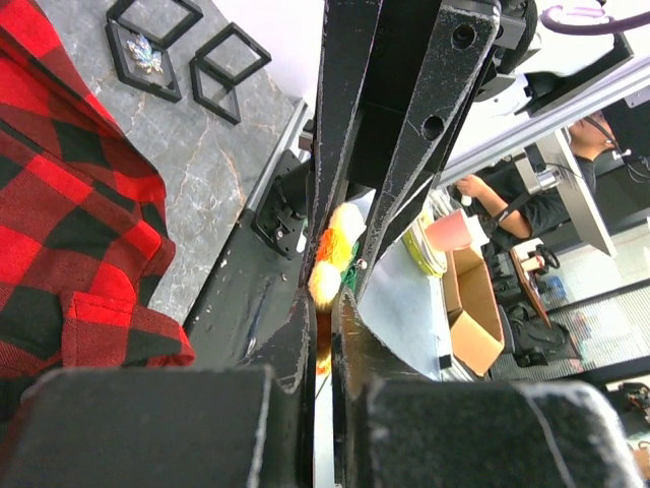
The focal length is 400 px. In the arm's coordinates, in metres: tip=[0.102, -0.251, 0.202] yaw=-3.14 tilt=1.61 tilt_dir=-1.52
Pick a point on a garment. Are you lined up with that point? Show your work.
Garment: at (86, 248)
Spot straight below the gripper: (77, 412)
Gap right in the image ≈ -0.042 m (as if seen from straight overhead; perspective puts the point's pixel right of the landing spot)
Gap up in the image ≈ 0.097 m
Image right, in the arm's axes = (cos(yaw), sin(yaw)) = (cos(-3.14), sin(-3.14)) = (-1.000, -0.002)
Image up, in the arm's axes = (-sin(yaw), cos(yaw)) = (0.002, -1.000)
Move = gap right × image right + gap up × image up = -0.042 × (-1.000, -0.002) + 0.097 × (0.002, -1.000) = (0.042, -0.097) m
Target = tip + move = (0.102, -0.251) + (0.042, -0.097) = (0.144, -0.348) m
Length of the move = √(0.042² + (-0.097)²) = 0.106 m
Lined up (within 0.02 m)? 0.106 ≥ 0.02, so no
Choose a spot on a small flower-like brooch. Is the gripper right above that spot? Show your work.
Small flower-like brooch: at (147, 58)
Spot straight below the gripper: (77, 412)
Gap right in the image ≈ -0.083 m (as if seen from straight overhead; perspective puts the point's pixel right of the landing spot)
Gap up in the image ≈ 0.336 m
Image right, in the arm's axes = (cos(yaw), sin(yaw)) = (cos(-3.14), sin(-3.14)) = (-1.000, -0.002)
Image up, in the arm's axes = (-sin(yaw), cos(yaw)) = (0.002, -1.000)
Move = gap right × image right + gap up × image up = -0.083 × (-1.000, -0.002) + 0.336 × (0.002, -1.000) = (0.084, -0.336) m
Target = tip + move = (0.102, -0.251) + (0.084, -0.336) = (0.186, -0.587) m
Length of the move = √(0.084² + (-0.336)²) = 0.346 m
Lined up (within 0.02 m)? 0.346 ≥ 0.02, so no
